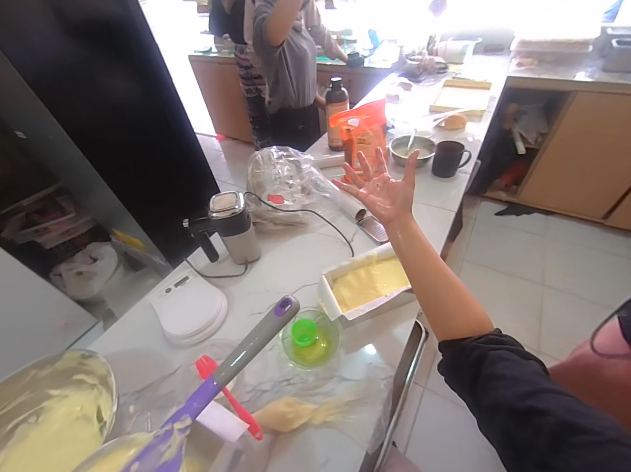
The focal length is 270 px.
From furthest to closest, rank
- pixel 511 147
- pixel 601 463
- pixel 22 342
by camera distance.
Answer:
pixel 511 147 > pixel 22 342 > pixel 601 463

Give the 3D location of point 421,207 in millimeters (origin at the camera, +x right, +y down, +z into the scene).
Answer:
(302, -82, 774)

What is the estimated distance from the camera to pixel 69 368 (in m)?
0.513

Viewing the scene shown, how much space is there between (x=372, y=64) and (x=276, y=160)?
1.829 meters

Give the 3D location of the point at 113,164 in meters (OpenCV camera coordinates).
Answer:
(-0.849, -0.300, 1.144)

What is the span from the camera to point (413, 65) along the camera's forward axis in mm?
1582

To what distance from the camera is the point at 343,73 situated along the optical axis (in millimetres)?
1934

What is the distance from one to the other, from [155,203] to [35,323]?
86.9 cm

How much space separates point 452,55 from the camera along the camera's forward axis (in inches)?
64.42

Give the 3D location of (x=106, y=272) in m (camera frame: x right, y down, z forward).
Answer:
(-1.249, 0.221, 1.625)

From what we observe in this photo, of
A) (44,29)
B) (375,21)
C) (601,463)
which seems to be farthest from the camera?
(375,21)

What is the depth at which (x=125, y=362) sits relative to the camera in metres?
0.572

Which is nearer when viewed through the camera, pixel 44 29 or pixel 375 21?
pixel 44 29

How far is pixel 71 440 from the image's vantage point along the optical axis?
477mm

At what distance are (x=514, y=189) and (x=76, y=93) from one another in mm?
2429

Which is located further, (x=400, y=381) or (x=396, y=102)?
(x=396, y=102)

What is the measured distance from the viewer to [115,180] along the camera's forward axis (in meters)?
1.158

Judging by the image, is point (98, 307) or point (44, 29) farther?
point (98, 307)

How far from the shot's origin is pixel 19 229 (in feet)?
4.405

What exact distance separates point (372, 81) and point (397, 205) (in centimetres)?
172.1

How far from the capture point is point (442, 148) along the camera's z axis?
0.892 m

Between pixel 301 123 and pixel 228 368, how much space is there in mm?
1178

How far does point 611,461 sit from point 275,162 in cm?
77.9
